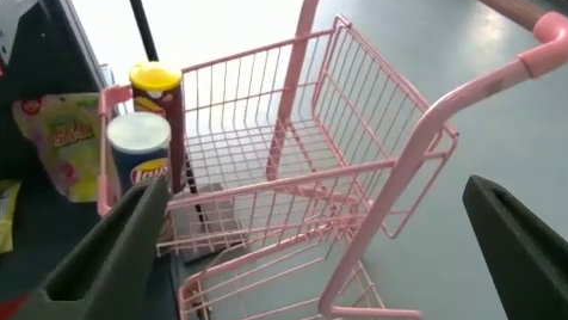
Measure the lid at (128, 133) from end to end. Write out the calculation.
Real size ≈ 6.5 cm
Endpoints: (106, 133), (170, 133)
Size in the image = 170 - 106 = 64 px
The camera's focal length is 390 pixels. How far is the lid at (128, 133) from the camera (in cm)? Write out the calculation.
Distance from the camera = focal length · real size / size in the image = 390 · 6.5 / 64 = 39.6 cm
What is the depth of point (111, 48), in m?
1.992
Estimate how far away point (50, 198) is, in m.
0.778
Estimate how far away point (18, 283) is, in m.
0.658
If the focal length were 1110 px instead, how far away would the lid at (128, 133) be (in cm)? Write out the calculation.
Distance from the camera = focal length · real size / size in the image = 1110 · 6.5 / 64 = 112.7 cm
